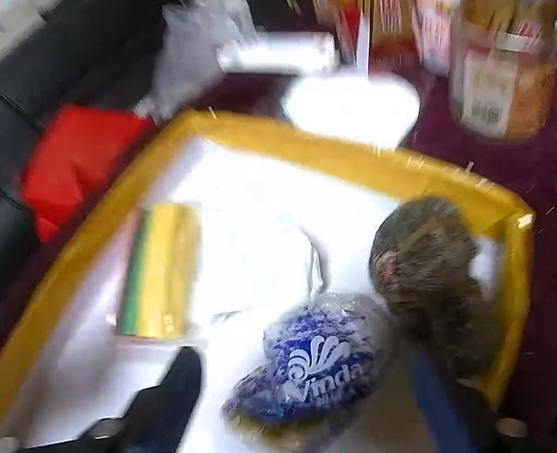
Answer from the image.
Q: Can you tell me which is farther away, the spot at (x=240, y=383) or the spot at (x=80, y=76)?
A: The spot at (x=80, y=76)
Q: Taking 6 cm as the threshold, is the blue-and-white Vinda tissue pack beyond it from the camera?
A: Yes
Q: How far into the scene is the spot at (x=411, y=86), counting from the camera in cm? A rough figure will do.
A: About 29 cm
